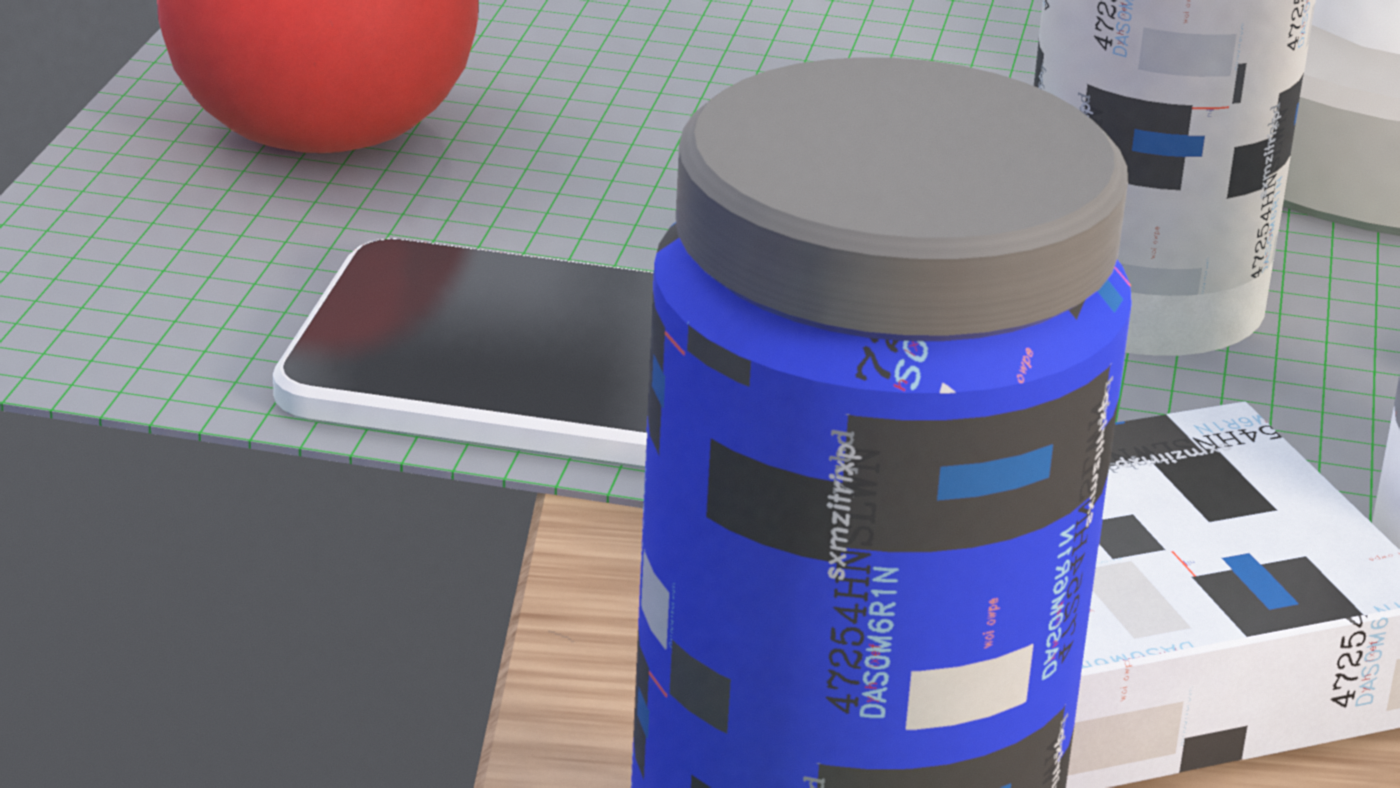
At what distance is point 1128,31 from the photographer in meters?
0.62

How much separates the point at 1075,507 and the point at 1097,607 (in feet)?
0.39

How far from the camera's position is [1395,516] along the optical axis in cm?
55.7

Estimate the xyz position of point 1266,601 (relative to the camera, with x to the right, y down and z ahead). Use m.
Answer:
(0.100, 0.036, 0.526)

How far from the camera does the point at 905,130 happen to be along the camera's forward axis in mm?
406

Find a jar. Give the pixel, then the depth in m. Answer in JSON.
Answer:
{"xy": [877, 432], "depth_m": 0.387}

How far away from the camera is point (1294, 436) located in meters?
0.63

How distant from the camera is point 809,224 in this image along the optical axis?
380mm

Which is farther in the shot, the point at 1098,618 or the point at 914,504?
the point at 1098,618

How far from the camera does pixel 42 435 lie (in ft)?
6.82

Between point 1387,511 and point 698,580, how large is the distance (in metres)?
0.20

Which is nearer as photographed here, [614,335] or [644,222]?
[614,335]

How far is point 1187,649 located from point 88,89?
2173 mm

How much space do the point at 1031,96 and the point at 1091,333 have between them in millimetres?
40

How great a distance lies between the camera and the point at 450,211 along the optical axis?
2.306 ft

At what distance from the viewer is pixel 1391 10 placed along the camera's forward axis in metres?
0.72

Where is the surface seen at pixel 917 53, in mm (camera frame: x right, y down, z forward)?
(58, -91, 797)

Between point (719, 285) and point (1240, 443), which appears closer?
point (719, 285)
